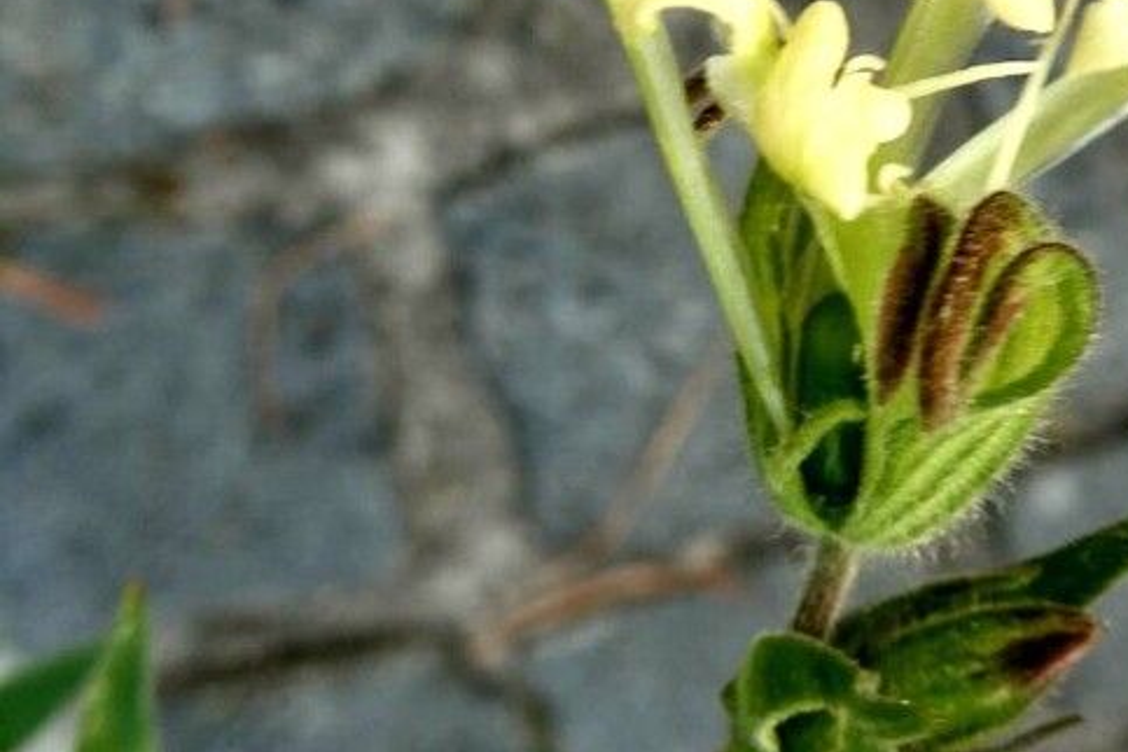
Input: what is distance of the green calyx at column 904, row 353 to the camera
(in inches) Spell it out.
Output: six inches
Input: what is distance of the flower cluster at column 853, row 202 to the camera
(in inches) Spell it out.
Output: six inches
Input: More than 1 inch wide: is that true of the green calyx at column 904, row 353?
Output: no
